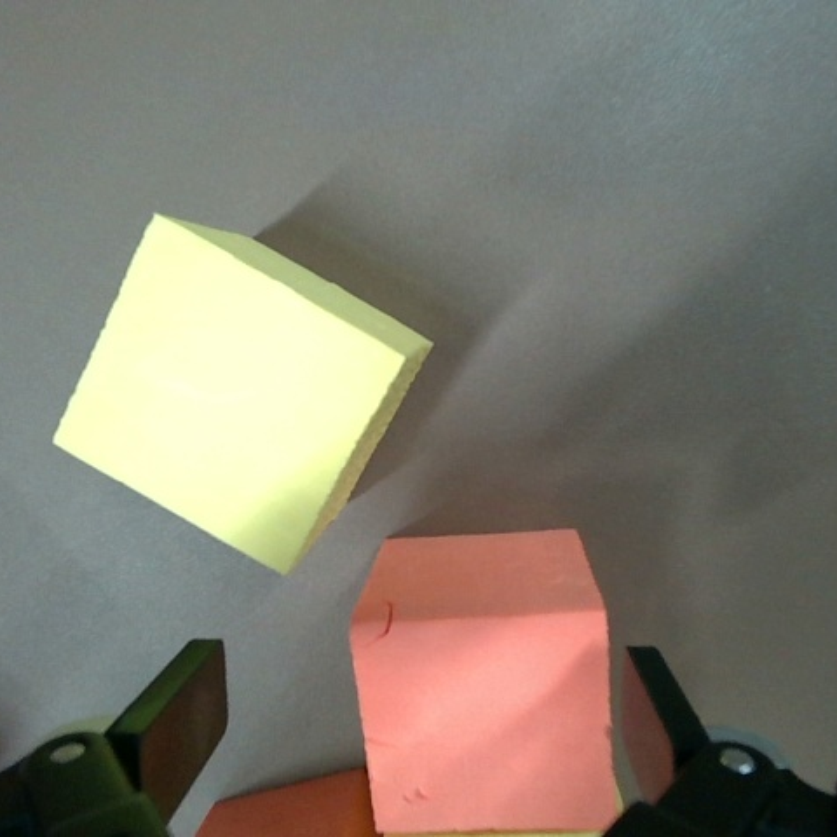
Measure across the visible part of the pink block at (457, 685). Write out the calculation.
True span ≈ 6.2 cm
Edges: (358, 691), (607, 678)
Apparent span = √((607 - 358)² + (691 - 678)²) = 249 px
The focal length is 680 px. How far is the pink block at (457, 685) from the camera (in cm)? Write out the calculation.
Distance from the camera = focal length × true span / apparent span = 680 × 6.2 / 249 = 16.9 cm
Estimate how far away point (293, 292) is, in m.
0.149
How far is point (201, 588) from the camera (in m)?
0.226
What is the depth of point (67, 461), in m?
0.220
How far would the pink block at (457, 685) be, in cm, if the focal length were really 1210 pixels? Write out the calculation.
Distance from the camera = focal length × true span / apparent span = 1210 × 6.2 / 249 = 30.1 cm
